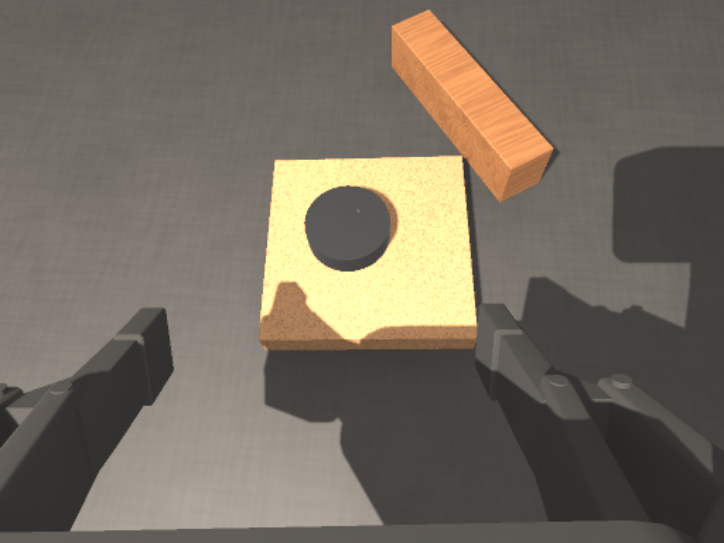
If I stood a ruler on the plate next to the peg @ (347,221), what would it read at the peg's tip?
0.5 in
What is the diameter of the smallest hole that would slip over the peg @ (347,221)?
1.8 in
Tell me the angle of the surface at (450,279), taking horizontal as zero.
0 degrees
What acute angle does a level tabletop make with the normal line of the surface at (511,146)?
90 degrees
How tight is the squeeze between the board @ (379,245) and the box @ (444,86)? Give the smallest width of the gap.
0.4 in
